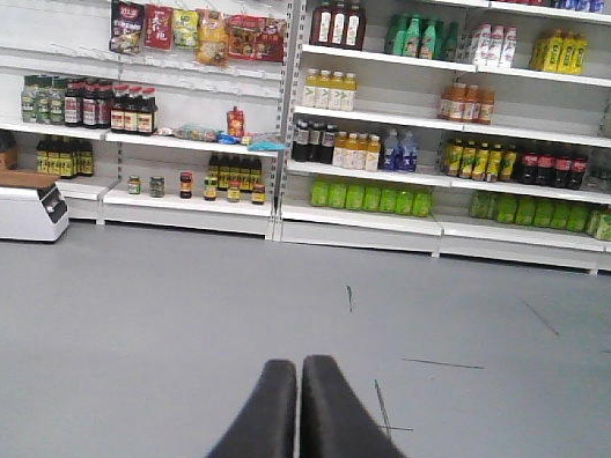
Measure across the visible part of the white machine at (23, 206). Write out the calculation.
True span ≈ 26.0 cm
Edges: (22, 240), (25, 184)
Apparent span = √((25 − 22)² + (240 − 184)²) = 56 px
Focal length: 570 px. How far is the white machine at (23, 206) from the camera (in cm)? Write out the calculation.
Distance = focal length × true span ÷ apparent span = 570 × 26.0 ÷ 56 = 264.6 cm
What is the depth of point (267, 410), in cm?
10.5
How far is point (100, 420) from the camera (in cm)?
153.6
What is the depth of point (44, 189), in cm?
266.7
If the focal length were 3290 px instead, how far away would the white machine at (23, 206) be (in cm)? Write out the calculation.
Distance = focal length × true span ÷ apparent span = 3290 × 26.0 ÷ 56 = 1527.5 cm
